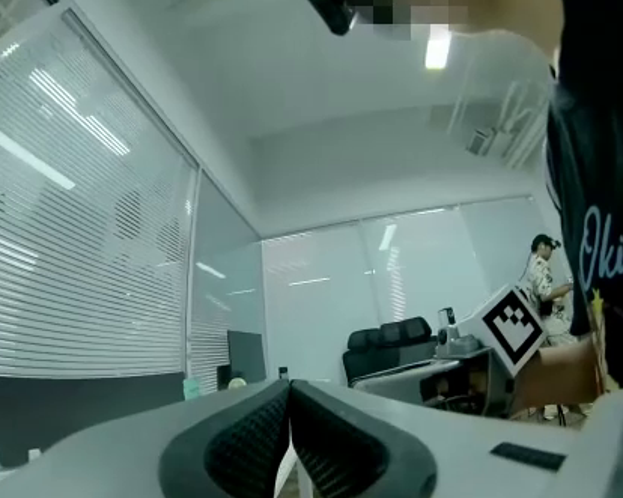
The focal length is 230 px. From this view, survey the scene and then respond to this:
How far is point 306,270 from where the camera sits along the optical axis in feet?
7.878

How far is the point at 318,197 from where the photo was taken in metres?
2.656

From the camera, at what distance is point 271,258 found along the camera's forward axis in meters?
2.495

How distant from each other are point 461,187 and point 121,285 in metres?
3.291

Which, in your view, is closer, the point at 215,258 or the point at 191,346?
the point at 191,346

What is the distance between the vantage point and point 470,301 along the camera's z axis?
2101 mm

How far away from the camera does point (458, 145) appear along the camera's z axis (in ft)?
9.067

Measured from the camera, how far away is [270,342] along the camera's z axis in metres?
2.146

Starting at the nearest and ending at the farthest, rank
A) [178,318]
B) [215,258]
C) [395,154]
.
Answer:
[178,318]
[215,258]
[395,154]

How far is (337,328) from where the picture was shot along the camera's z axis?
7.020ft

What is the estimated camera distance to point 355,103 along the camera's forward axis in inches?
105.50

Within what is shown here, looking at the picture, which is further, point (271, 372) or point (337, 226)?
point (337, 226)

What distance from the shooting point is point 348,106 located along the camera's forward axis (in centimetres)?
272.1

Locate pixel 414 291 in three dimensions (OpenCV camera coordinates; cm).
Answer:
(105.0, 40.9, 220.6)

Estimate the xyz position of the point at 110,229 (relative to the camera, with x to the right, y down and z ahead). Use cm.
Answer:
(-80.6, -10.0, 71.8)

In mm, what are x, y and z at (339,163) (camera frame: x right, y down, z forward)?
(356, -1072, 2794)

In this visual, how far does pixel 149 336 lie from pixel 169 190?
831 millimetres

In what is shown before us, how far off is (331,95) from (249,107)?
998mm

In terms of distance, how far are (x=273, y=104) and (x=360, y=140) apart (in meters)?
1.187

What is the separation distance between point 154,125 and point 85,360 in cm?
127.4

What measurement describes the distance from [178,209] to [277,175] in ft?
5.850

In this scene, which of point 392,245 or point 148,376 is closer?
point 148,376

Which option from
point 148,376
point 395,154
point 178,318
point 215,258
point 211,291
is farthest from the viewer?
point 395,154
